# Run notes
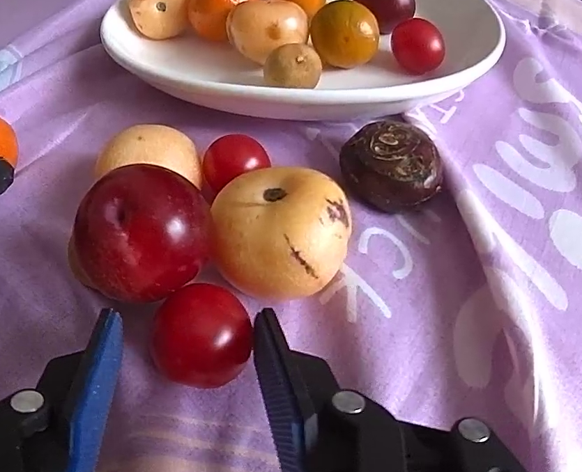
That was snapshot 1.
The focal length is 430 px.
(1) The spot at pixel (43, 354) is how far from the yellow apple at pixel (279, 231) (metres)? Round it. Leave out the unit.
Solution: 0.09
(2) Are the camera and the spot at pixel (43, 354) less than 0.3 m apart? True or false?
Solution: True
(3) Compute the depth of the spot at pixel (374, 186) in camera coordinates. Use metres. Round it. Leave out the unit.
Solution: 0.16
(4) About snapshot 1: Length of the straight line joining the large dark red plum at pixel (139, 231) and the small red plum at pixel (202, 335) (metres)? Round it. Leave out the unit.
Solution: 0.03
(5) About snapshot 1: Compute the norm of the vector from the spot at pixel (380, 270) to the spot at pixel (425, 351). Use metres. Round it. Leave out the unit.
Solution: 0.03
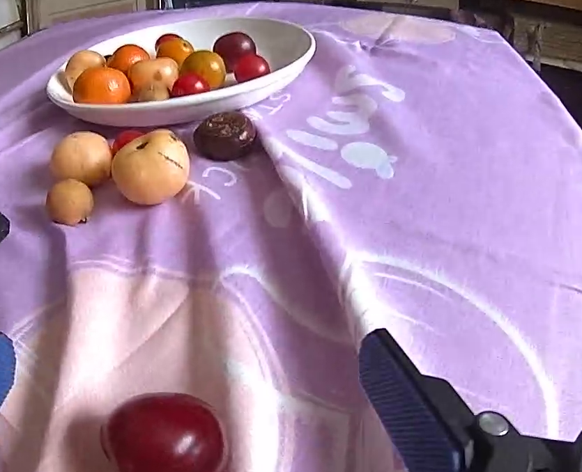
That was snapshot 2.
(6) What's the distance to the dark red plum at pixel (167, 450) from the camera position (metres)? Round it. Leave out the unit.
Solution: 0.11
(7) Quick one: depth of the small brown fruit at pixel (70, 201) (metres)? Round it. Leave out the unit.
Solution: 0.23
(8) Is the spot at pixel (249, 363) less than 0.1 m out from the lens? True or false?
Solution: False
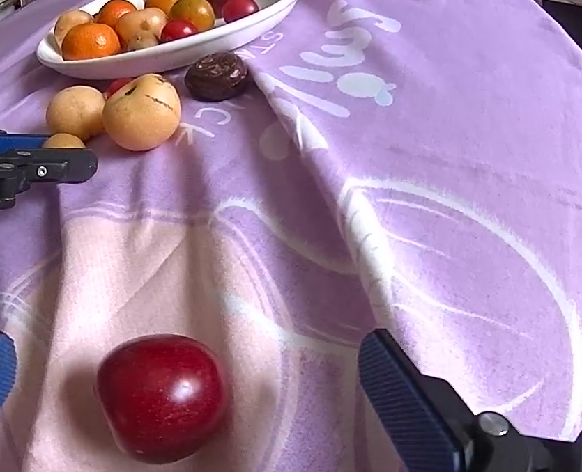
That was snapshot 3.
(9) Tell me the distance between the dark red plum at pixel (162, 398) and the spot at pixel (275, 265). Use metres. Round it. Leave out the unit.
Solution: 0.08
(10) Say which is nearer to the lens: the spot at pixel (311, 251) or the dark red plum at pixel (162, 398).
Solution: dark red plum at pixel (162, 398)
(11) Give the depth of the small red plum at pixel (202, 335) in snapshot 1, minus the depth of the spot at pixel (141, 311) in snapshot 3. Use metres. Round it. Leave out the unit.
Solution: -0.05
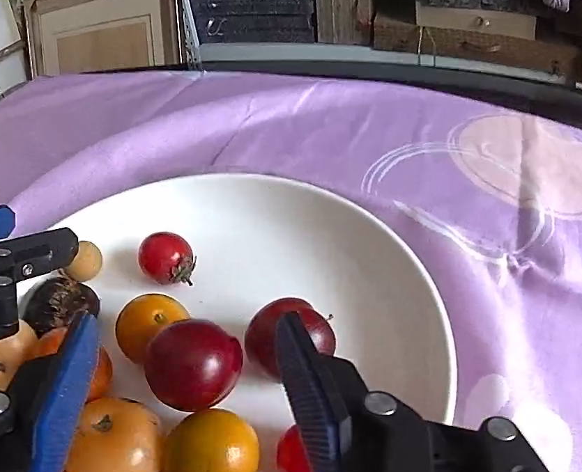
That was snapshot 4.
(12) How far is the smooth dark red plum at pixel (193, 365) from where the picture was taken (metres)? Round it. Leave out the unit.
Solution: 0.15
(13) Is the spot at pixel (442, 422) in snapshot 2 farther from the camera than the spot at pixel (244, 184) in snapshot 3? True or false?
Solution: False
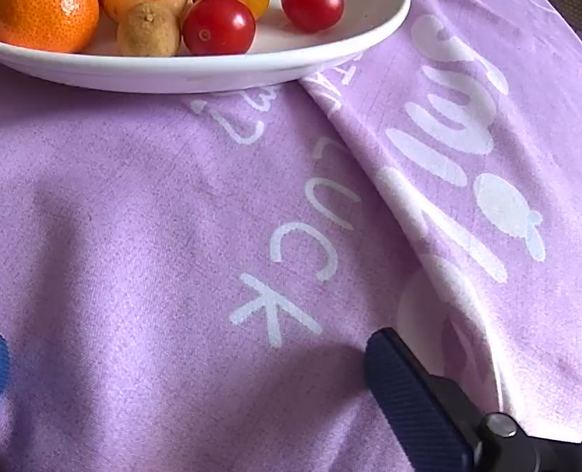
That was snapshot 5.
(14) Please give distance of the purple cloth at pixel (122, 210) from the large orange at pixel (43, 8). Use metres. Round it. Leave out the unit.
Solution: 0.09
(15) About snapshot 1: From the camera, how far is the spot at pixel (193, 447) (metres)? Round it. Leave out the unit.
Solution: 0.11
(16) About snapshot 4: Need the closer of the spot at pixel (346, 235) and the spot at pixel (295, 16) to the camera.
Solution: spot at pixel (346, 235)
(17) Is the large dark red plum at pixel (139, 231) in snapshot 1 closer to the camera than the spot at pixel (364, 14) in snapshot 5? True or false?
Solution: True
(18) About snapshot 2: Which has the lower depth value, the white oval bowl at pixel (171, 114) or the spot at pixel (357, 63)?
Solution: white oval bowl at pixel (171, 114)
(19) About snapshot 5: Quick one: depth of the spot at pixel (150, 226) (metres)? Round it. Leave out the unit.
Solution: 0.11
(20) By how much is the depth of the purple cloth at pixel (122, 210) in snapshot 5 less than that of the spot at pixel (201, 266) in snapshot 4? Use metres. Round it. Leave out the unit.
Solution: 0.14
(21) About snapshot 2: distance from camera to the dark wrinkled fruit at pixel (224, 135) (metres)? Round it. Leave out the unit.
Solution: 0.27
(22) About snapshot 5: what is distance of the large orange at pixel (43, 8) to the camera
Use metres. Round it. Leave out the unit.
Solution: 0.12
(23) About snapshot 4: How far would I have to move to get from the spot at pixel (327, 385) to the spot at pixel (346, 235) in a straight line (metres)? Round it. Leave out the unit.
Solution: 0.16
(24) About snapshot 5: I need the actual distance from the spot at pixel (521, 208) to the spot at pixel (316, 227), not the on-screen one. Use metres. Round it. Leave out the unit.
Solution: 0.09
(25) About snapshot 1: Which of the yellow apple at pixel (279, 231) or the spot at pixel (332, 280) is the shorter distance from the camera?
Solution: yellow apple at pixel (279, 231)
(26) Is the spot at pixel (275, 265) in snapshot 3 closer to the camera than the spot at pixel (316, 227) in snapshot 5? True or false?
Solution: False
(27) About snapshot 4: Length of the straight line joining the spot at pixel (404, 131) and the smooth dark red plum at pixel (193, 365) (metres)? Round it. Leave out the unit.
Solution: 0.30
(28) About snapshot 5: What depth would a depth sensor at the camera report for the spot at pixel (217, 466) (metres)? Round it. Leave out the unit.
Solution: 0.08
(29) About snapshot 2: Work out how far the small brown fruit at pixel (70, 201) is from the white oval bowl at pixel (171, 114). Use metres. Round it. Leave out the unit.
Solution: 0.10
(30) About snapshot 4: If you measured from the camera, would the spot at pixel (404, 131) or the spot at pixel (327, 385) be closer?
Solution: spot at pixel (327, 385)
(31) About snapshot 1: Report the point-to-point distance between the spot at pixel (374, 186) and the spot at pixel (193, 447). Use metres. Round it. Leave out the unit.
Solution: 0.11
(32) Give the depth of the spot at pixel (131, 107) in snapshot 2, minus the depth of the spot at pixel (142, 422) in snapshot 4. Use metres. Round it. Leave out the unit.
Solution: 0.12
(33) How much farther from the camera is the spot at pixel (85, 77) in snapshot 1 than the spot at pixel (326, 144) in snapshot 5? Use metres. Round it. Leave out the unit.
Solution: 0.09
